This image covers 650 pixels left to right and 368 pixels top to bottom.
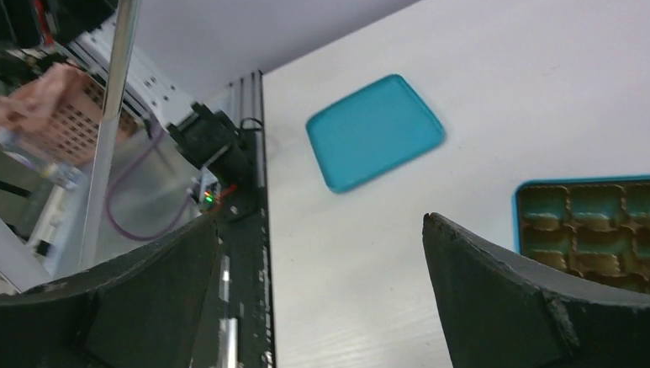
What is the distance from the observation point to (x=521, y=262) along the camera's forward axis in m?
0.093

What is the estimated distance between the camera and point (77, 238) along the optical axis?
0.724 metres

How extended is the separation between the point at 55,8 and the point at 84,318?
0.175 m

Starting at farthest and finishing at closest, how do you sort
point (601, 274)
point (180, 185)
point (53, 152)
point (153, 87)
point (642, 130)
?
point (53, 152), point (180, 185), point (153, 87), point (642, 130), point (601, 274)

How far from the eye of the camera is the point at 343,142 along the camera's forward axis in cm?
58.1

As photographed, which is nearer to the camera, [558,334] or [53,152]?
[558,334]

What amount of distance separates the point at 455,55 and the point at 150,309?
2.034 ft

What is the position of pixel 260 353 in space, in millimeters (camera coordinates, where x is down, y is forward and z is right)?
(200, 430, -77)

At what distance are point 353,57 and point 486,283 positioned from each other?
0.676 m

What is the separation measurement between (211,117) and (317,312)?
0.309 metres

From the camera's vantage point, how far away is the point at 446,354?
13.93 inches

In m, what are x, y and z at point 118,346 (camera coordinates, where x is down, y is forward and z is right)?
(0.035, 0.077, -0.044)

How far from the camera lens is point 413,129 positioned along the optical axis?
538 millimetres

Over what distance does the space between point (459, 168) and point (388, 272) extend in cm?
16.3

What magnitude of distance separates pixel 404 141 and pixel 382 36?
293 millimetres

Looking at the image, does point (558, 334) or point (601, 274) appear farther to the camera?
point (601, 274)

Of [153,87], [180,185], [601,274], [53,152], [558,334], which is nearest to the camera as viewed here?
[558,334]

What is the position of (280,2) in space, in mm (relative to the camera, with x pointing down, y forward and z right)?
(-375, 742, -92)

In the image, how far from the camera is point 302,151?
2.002 ft

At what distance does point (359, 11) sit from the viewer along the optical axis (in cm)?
77.9

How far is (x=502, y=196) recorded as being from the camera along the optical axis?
0.425 metres

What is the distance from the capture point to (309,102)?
68.3cm
